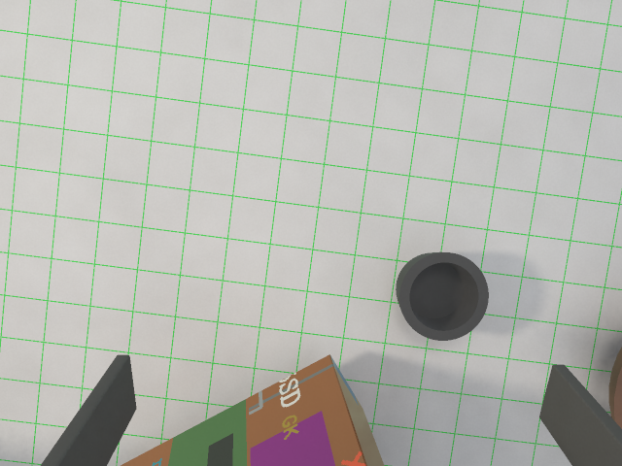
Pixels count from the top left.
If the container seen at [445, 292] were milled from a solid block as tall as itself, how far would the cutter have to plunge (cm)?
Approximately 1.3 cm.

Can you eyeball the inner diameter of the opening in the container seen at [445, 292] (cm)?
Approximately 2.9 cm.

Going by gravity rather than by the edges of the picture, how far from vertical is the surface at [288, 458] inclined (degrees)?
Approximately 17 deg.

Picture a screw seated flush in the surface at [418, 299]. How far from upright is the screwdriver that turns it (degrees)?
Approximately 0 deg.

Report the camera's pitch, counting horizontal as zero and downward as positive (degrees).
Approximately 86 deg.

